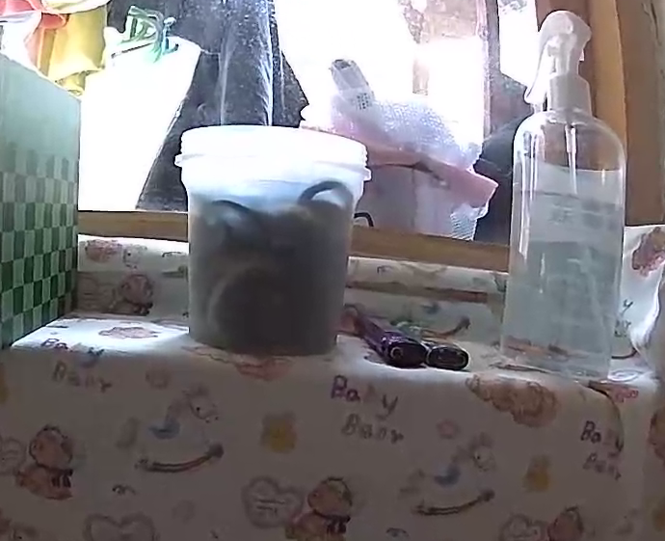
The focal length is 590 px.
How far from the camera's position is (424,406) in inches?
10.31

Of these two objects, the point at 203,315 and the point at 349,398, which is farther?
the point at 203,315

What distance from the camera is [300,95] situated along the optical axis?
2.551ft

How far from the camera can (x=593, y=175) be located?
319mm

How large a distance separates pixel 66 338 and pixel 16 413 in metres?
0.043

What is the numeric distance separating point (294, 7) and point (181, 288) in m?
0.575

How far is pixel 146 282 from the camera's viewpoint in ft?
1.161

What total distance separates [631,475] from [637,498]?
0.012 meters

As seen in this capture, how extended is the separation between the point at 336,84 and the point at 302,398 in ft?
0.980

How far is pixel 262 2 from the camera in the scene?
0.750m

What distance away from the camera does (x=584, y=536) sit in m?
0.275

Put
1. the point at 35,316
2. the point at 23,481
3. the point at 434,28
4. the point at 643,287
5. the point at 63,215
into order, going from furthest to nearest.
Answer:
the point at 434,28 > the point at 643,287 > the point at 63,215 > the point at 35,316 > the point at 23,481

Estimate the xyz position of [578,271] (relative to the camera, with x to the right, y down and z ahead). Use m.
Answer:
(0.143, -0.005, 0.323)

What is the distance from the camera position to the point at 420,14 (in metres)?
0.974

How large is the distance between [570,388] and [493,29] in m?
0.890

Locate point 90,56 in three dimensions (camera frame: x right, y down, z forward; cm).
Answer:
(-28.1, -28.1, 66.8)

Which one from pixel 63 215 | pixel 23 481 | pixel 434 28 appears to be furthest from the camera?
pixel 434 28

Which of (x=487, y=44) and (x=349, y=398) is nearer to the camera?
(x=349, y=398)

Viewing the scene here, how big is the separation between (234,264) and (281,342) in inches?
1.67

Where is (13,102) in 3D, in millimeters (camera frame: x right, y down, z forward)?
(-131, -79, 225)

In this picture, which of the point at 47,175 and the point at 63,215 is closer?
the point at 47,175

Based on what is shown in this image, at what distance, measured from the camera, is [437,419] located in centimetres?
26.3

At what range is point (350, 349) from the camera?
11.94 inches
